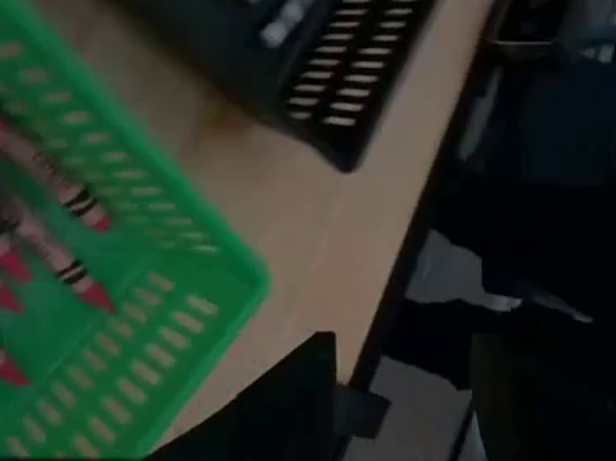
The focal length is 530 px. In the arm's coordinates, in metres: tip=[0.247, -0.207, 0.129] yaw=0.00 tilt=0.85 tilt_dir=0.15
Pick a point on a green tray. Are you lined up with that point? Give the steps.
Green tray: pixel (162, 321)
Spot straight below the gripper: (123, 263)
Gap right in the picture ≈ 0.001 m
Gap up in the picture ≈ -0.017 m
Picture right, in the arm's axes = (cos(yaw), sin(yaw)) = (cos(0.00), sin(0.00)) = (1.000, 0.000)
Picture up, in the arm's axes = (-sin(yaw), cos(yaw)) = (0.000, 1.000)
Move = gap right · picture right + gap up · picture up = 0.001 · (1.000, 0.000) + (-0.017) · (0.000, 1.000) = (0.001, -0.017) m
Goal = tip + move = (0.247, -0.207) + (0.001, -0.017) = (0.248, -0.224) m
Distance to move = √(0.001² + (-0.017)²) = 0.017 m
Lined up (within 0.02 m)? 0.017 < 0.02, so yes
